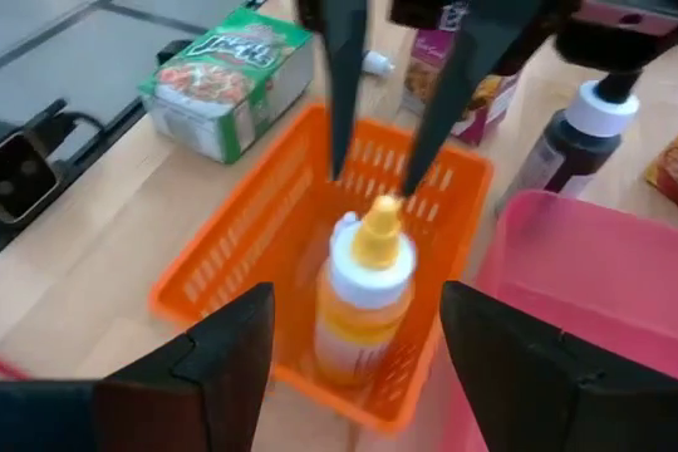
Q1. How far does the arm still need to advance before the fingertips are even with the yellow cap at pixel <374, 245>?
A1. about 0.6 inches

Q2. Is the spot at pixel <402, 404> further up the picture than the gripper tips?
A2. no

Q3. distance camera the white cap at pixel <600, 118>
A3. about 7.4 inches

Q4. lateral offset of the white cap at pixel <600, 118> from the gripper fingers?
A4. 4.8 inches right

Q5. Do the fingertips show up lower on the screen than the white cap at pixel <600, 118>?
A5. yes

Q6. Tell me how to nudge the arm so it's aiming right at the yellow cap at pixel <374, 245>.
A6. 0.3 inches right and 0.3 inches up

